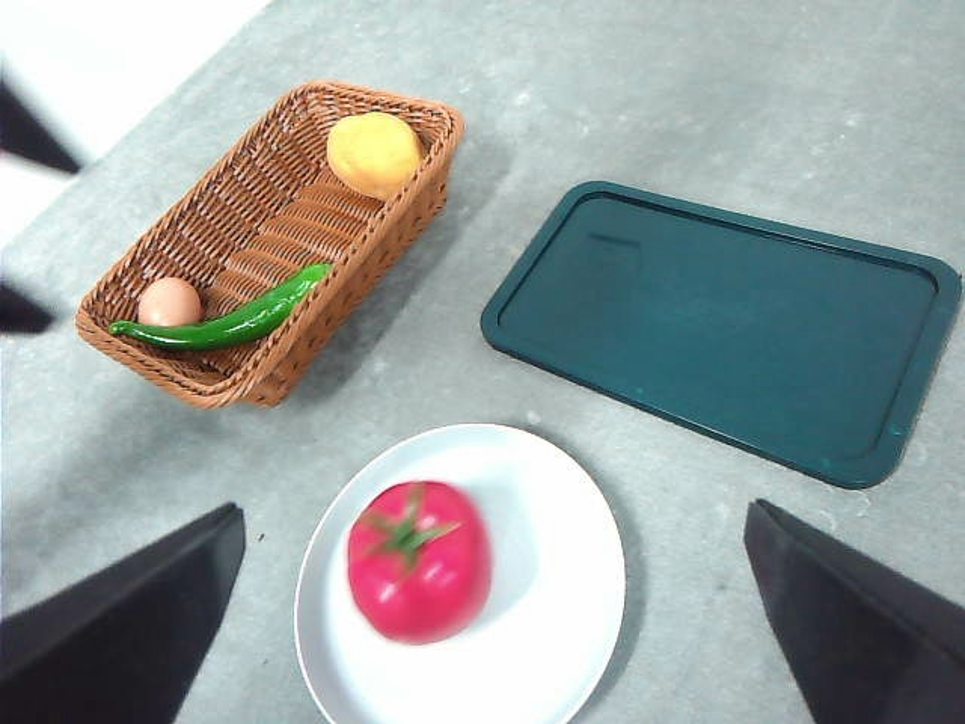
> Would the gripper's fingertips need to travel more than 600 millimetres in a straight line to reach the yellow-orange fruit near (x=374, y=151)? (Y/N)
N
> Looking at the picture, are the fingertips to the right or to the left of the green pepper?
right
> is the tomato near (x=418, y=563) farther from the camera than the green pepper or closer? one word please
closer
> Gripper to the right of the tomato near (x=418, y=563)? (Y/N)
Y
